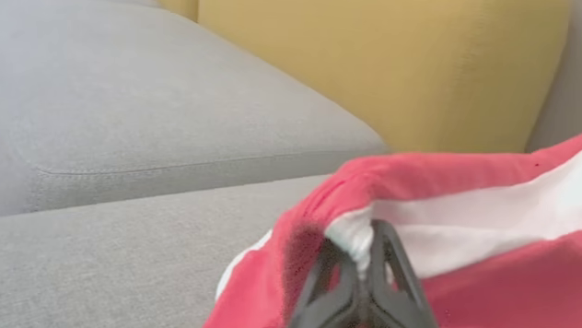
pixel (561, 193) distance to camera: 18.4 cm
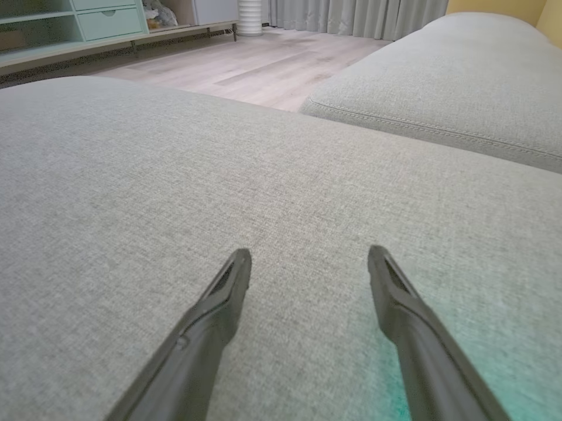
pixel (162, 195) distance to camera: 16.1 cm
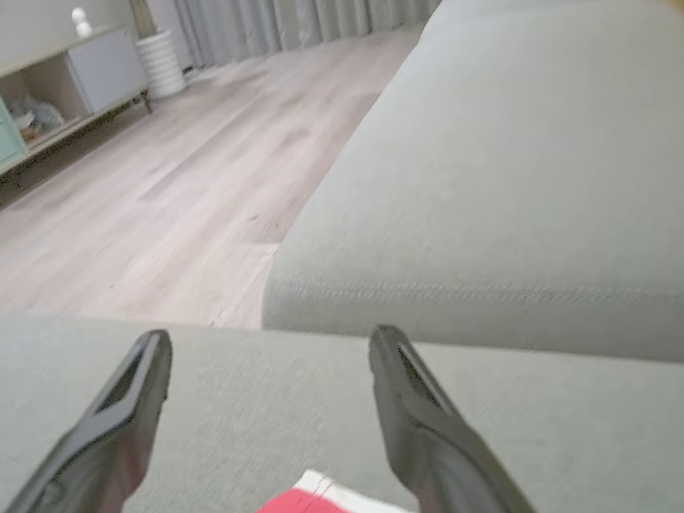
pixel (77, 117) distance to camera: 251.2 cm
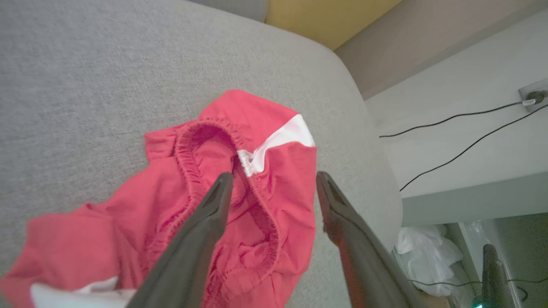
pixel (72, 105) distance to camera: 13.7 cm
